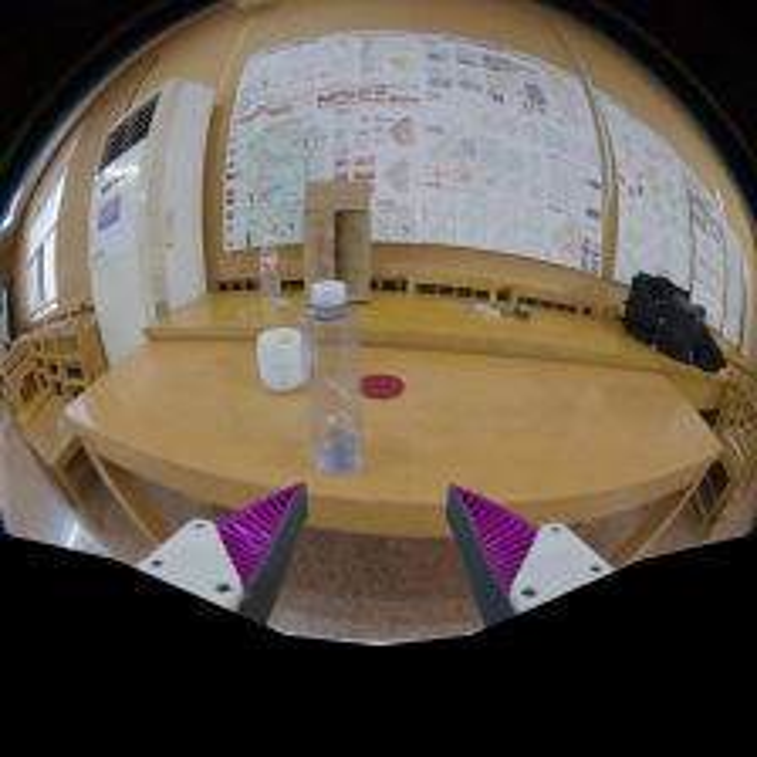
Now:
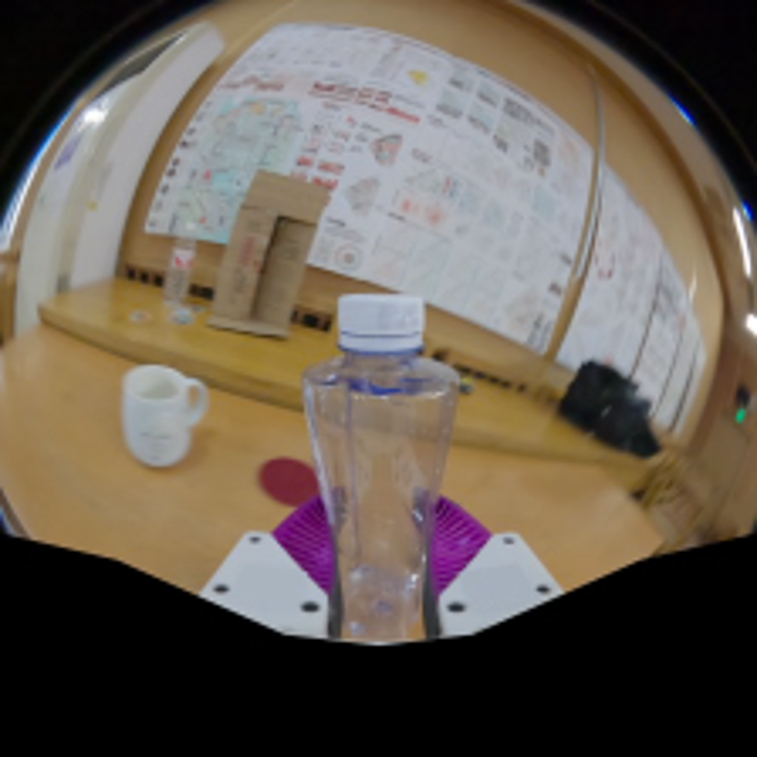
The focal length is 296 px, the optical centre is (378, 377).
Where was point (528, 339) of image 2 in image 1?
[581, 264]
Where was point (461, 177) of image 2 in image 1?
[474, 137]
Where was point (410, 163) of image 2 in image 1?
[427, 138]
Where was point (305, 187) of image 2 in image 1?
[349, 183]
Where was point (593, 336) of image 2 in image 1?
[642, 252]
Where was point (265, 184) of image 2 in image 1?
[315, 191]
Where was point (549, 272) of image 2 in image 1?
[581, 199]
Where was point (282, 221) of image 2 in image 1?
[339, 215]
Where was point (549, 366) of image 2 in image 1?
[609, 286]
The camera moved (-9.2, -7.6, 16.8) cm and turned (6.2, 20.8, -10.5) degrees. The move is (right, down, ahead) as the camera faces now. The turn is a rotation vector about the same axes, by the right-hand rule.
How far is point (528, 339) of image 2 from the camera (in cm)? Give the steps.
Match in image 1: (581, 264)
Lens distortion: too large to triangulate
Depth ≈ 111.5 cm
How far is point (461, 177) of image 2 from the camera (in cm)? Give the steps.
Match in image 1: (474, 137)
Lens distortion: too large to triangulate
Depth ≈ 82.7 cm
